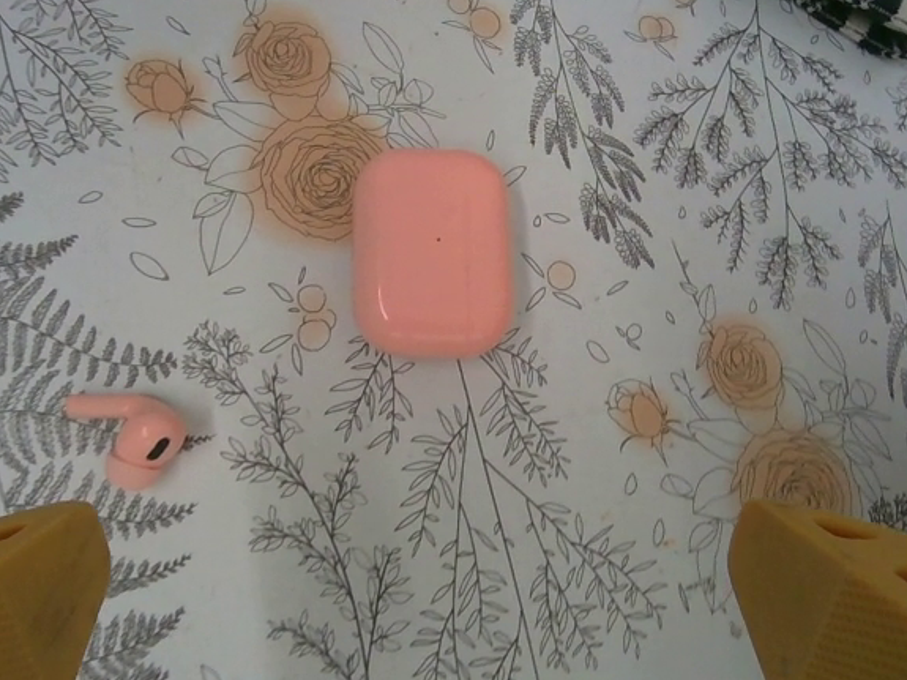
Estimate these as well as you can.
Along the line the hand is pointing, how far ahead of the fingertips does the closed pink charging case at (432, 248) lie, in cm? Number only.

8.8

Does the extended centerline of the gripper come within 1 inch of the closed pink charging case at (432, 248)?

Yes.

